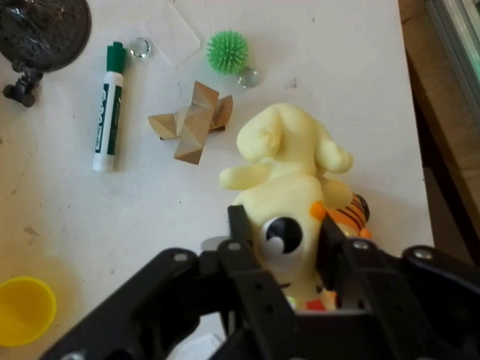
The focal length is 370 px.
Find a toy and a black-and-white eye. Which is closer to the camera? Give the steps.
Toy: at (228, 48), depth ≈ 32.5 cm
Black-and-white eye: at (281, 233), depth ≈ 14.4 cm
Compare the depths: 14.4 < 32.5
Answer: black-and-white eye
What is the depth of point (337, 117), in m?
0.36
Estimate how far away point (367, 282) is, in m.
0.10
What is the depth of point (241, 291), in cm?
9.6
